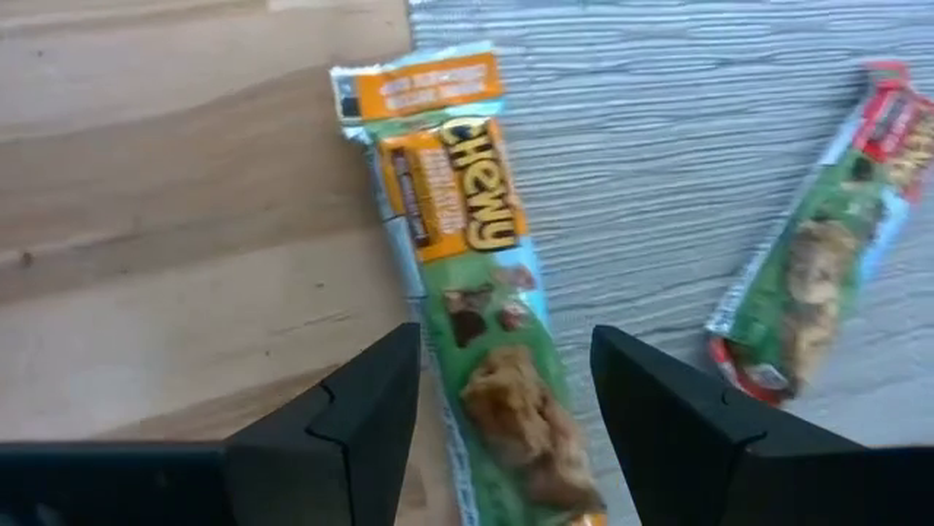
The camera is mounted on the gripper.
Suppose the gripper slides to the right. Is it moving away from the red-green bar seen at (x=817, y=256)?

No.

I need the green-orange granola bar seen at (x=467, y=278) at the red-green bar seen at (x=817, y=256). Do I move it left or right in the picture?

Right.

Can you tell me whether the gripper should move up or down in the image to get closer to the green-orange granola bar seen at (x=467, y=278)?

Up.

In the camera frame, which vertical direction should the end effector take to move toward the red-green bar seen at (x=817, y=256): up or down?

Up.

